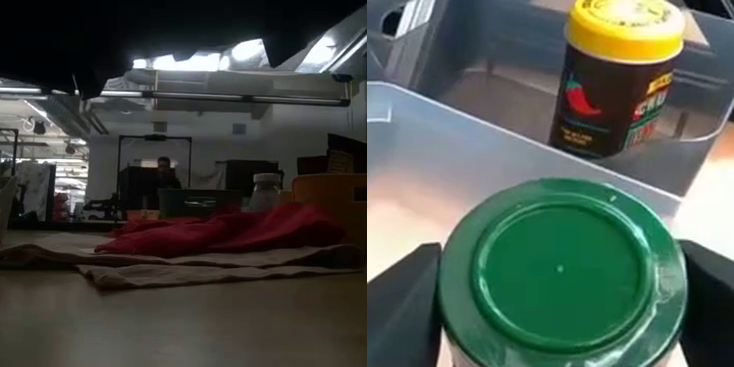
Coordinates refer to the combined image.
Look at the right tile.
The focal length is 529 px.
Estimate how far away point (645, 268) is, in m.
0.09
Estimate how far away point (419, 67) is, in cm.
34.1
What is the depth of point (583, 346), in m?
0.08
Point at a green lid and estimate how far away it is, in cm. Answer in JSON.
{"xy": [561, 279], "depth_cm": 8.9}
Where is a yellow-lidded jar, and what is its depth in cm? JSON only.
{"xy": [621, 68], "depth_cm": 21.7}
